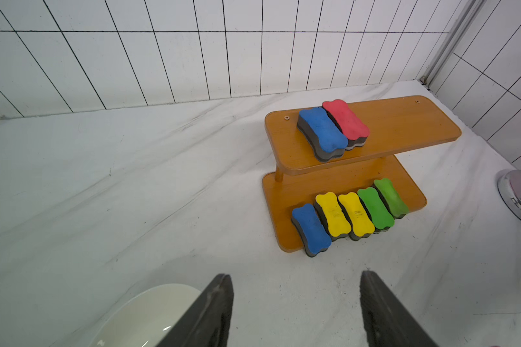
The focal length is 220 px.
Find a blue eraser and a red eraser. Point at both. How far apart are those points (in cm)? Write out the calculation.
Blue eraser: at (314, 236), depth ≈ 31.3 cm
Red eraser: at (353, 128), depth ≈ 26.9 cm
Difference across the image ≈ 14.7 cm
Depth difference = 31.3 - 26.9 = 4.4 cm
Total distance = √(difference across the image² + depth difference²) = √(14.7² + 4.4²) = 15.3 cm
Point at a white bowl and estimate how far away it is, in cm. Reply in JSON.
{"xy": [140, 323], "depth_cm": 22.8}
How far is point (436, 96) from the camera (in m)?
0.693
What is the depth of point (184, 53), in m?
0.444
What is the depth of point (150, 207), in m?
0.335
